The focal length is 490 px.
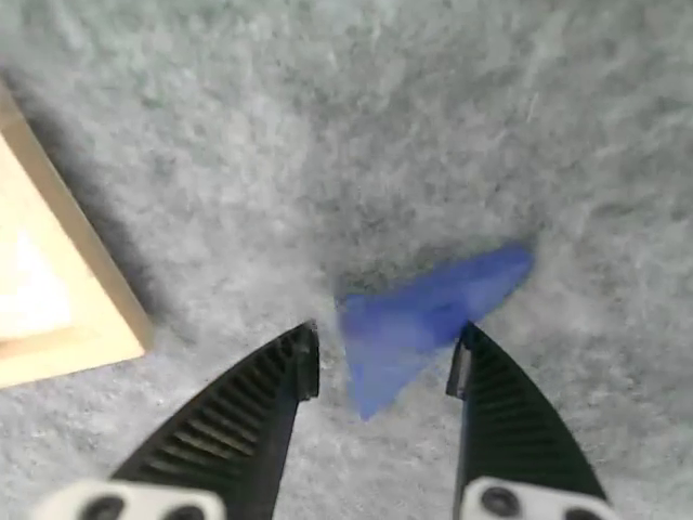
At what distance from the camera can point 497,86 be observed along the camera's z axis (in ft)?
0.308

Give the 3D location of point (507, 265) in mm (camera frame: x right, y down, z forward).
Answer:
(37, 3, 111)

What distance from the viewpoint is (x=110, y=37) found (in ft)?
0.306

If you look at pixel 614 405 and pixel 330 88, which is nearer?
pixel 330 88

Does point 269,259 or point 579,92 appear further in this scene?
point 269,259

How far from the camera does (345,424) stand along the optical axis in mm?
146

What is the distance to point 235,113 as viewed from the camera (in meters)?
0.100

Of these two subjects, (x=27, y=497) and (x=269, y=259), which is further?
(x=27, y=497)

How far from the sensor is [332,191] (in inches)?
4.24

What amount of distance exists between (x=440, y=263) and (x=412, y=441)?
63 mm

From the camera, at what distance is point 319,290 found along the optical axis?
0.122 m

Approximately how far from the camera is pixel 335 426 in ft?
0.481

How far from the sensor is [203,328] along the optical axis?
0.131 metres

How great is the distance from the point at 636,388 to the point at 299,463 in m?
0.100

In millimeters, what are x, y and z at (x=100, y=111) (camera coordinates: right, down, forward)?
(-49, -29, 101)

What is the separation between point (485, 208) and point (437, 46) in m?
0.035

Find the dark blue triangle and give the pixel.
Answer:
(433, 309)

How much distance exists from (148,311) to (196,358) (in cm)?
1.9
